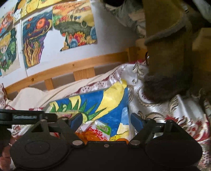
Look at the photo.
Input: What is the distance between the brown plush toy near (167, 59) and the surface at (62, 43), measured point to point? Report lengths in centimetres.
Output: 58
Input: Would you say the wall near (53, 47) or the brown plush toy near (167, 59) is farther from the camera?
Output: wall
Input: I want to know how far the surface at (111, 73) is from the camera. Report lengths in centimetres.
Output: 47
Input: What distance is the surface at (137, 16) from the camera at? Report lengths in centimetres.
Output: 28
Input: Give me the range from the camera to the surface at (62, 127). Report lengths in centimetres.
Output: 7
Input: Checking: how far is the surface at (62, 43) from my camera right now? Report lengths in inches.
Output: 20
